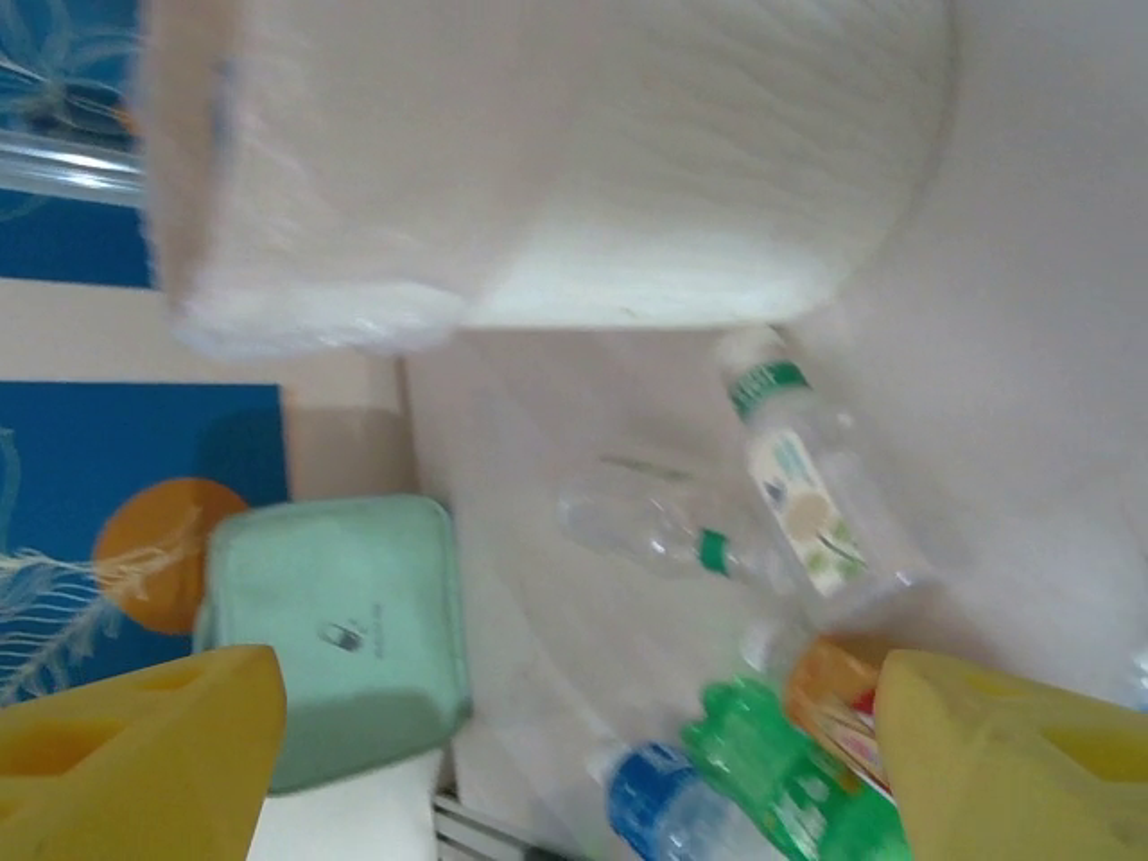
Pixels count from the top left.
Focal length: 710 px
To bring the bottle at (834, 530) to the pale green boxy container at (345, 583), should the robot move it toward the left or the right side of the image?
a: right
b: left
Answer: b
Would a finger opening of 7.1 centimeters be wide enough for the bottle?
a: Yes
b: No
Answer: a
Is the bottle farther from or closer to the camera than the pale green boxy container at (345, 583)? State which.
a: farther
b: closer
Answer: b
